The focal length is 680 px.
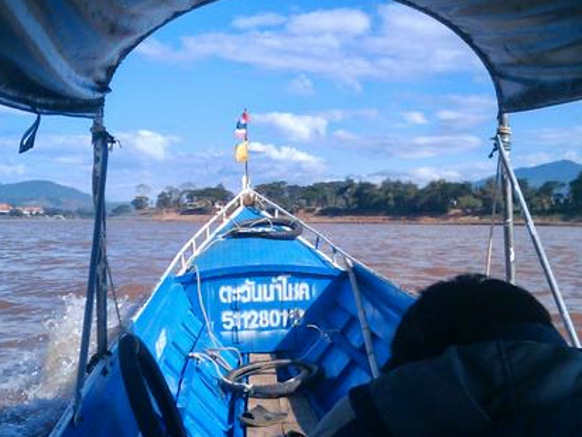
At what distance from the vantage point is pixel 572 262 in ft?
60.9

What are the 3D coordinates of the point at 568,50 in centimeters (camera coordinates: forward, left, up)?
(248, -102, 62)

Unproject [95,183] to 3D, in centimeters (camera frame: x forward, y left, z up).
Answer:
(272, 78, 14)

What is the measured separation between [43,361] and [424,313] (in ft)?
27.9

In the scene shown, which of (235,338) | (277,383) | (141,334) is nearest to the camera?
(141,334)

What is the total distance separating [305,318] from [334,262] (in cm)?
67

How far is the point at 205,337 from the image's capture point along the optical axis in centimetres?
540

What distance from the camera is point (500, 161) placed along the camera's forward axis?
3063mm

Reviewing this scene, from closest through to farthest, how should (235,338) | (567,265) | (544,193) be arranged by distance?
(235,338)
(567,265)
(544,193)

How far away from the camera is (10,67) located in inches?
82.6

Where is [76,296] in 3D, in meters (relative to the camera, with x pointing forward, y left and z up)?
(13.23, 4.15, -1.52)

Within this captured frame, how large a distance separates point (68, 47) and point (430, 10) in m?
1.30

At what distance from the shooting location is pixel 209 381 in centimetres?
459

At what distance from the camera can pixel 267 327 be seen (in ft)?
18.9

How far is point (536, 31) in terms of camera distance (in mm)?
2428

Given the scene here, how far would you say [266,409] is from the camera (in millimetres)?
4436

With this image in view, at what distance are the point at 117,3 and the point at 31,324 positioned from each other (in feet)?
32.2

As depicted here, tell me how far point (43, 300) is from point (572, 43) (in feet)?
39.6

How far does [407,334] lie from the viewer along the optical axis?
1144mm

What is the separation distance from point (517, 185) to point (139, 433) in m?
1.89

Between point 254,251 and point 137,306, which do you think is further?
point 254,251

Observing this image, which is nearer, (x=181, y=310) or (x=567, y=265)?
(x=181, y=310)

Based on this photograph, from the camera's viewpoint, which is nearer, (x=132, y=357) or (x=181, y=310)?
(x=132, y=357)
